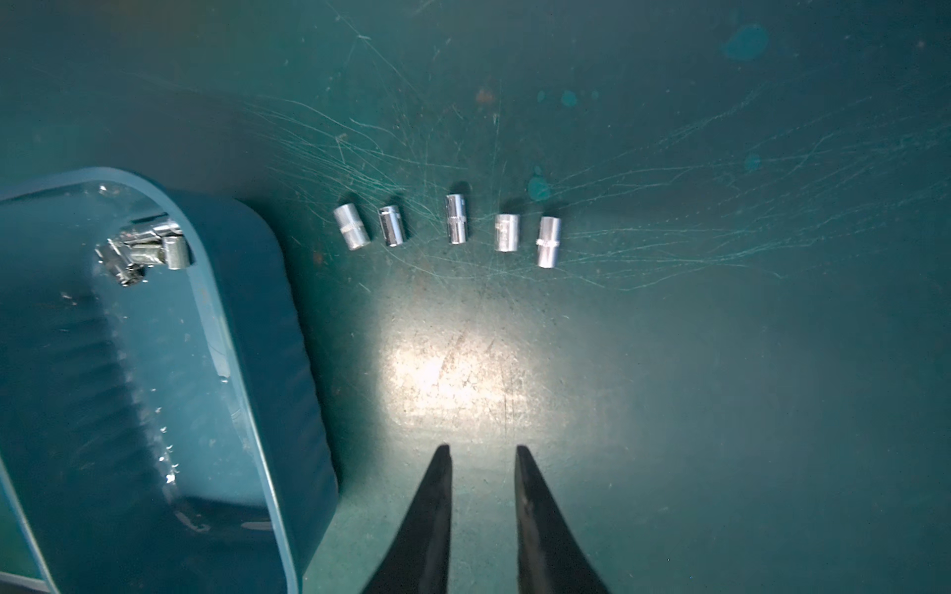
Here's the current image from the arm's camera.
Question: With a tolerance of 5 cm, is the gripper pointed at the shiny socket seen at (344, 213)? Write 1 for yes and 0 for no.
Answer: 0

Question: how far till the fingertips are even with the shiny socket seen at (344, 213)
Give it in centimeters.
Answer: 12.4 cm along the approach axis.

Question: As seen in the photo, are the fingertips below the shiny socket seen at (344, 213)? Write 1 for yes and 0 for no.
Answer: 1.

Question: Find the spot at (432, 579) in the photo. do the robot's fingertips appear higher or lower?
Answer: In the photo, the robot's fingertips appear higher than the spot at (432, 579).

